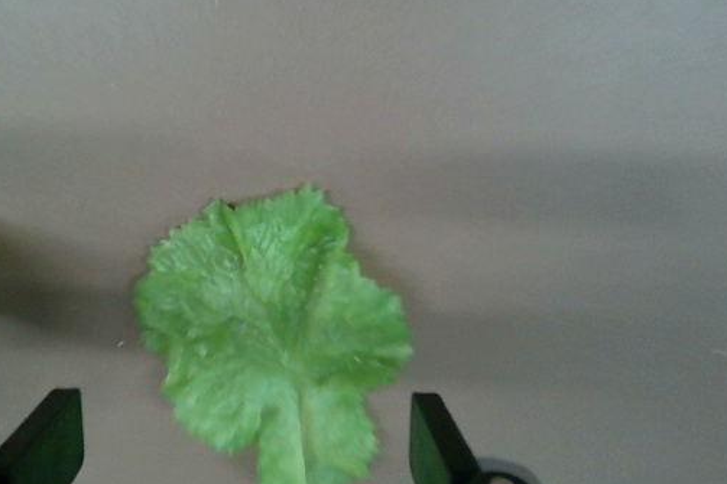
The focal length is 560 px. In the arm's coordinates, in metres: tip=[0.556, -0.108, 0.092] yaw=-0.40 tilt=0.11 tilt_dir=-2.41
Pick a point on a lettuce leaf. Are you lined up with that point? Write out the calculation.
Lettuce leaf: at (273, 344)
Spot straight below the gripper: (271, 295)
Offset right in the picture ≈ 0.001 m
Offset up in the picture ≈ -0.025 m
Picture right, in the arm's axes = (cos(yaw), sin(yaw)) = (cos(-0.40), sin(-0.40)) = (0.921, -0.389)
Picture up, in the arm's axes = (-sin(yaw), cos(yaw)) = (0.389, 0.921)
Move = offset right × picture right + offset up × picture up = 0.001 × (0.921, -0.389) + (-0.025) × (0.389, 0.921) = (-0.009, -0.023) m
New position = tip + move = (0.556, -0.108) + (-0.009, -0.023) = (0.547, -0.131) m
Length of the move = √((-0.009)² + (-0.023)²) = 0.025 m
Lined up (within 0.02 m)? 0.025 ≥ 0.02, so no
